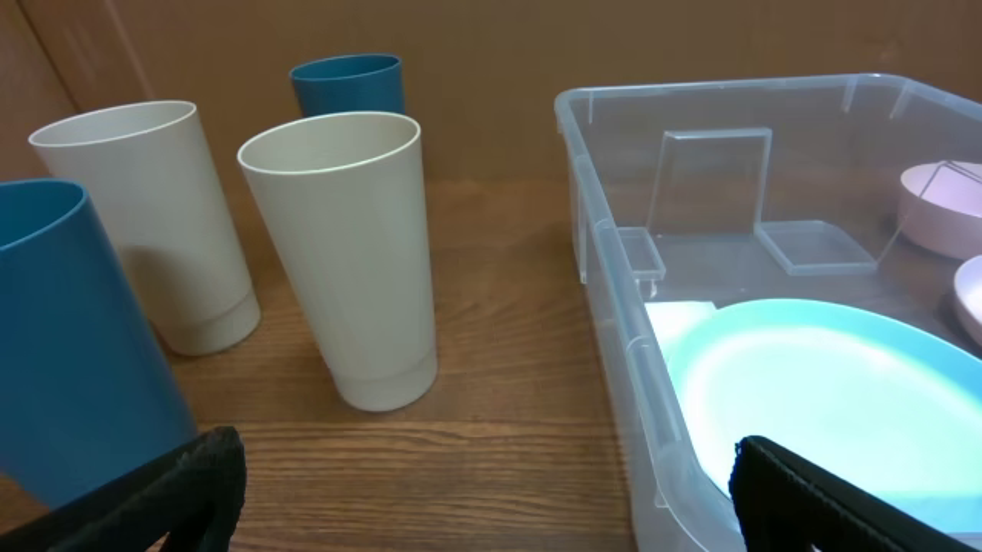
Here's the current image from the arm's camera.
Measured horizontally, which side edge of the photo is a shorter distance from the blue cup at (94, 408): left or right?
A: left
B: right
A
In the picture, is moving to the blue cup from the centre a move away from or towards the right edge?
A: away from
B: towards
A
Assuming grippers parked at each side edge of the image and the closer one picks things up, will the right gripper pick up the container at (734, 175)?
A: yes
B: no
A
